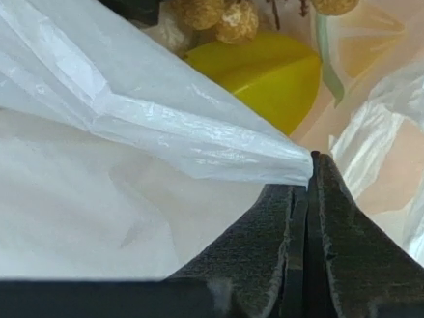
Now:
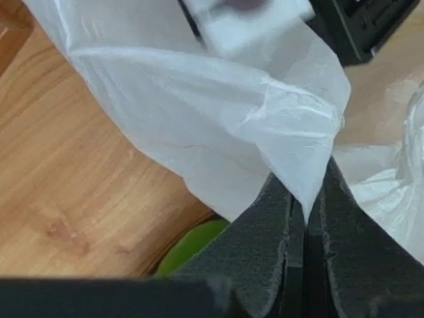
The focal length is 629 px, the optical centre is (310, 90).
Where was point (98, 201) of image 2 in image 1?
out of view
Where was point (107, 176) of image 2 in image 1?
hidden
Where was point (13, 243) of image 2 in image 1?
out of view
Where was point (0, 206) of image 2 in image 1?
out of view
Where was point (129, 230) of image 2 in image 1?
out of view
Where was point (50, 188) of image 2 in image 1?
out of view
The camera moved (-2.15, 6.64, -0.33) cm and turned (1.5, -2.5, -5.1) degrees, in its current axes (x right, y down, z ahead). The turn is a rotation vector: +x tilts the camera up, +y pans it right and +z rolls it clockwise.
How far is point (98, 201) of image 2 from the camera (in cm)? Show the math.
Same point in image 1: out of view, so can't triangulate
Depth ≈ 33.3 cm
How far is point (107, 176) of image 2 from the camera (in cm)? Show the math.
Same point in image 1: hidden, so can't triangulate
Depth ≈ 33.3 cm
